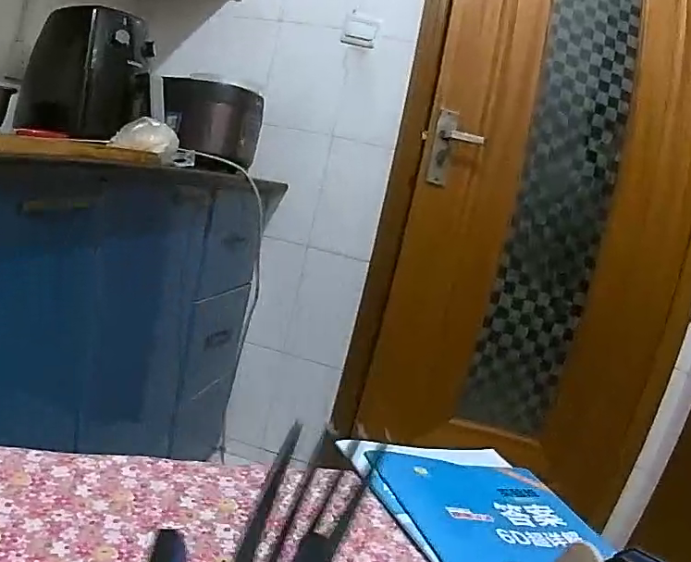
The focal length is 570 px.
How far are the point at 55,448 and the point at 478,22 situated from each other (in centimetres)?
126.0

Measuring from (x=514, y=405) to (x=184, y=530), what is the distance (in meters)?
1.237

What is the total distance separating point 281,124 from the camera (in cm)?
146.2

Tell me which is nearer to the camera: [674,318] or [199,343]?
[199,343]

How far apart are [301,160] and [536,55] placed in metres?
0.662

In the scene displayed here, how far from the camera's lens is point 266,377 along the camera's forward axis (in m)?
1.541

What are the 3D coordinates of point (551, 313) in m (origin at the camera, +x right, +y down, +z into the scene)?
(0.518, 0.061, 1.367)

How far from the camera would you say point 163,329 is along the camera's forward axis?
101.1 centimetres

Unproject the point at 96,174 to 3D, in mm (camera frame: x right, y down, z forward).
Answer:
(-315, -150, 687)

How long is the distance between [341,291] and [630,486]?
97.6 centimetres

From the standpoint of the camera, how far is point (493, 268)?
4.404ft

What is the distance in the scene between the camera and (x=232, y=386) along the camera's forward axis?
155.3 cm

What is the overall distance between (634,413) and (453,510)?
1.204 metres

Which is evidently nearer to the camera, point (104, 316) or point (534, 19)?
point (104, 316)

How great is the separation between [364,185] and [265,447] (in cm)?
78.0

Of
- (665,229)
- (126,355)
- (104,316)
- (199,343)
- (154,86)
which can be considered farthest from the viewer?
(665,229)

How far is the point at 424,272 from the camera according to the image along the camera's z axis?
4.393 ft

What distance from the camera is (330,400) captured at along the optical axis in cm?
153.7

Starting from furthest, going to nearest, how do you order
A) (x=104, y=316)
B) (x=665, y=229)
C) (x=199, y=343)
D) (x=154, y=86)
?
(x=665, y=229) → (x=199, y=343) → (x=154, y=86) → (x=104, y=316)

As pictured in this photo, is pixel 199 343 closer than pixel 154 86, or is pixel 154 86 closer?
pixel 154 86

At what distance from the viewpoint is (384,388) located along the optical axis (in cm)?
138.1

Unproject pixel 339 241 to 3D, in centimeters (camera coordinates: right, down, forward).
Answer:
(-1.5, -10.3, 148.0)

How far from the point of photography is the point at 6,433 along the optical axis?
596mm
